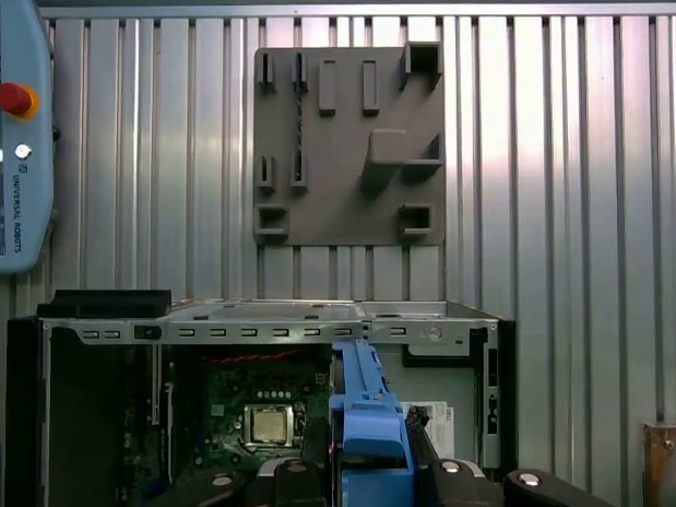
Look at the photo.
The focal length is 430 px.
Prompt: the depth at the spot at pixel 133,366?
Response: 45.4 cm.

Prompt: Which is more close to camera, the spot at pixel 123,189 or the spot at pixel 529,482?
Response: The spot at pixel 529,482.

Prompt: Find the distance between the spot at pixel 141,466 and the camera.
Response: 45.2 cm.

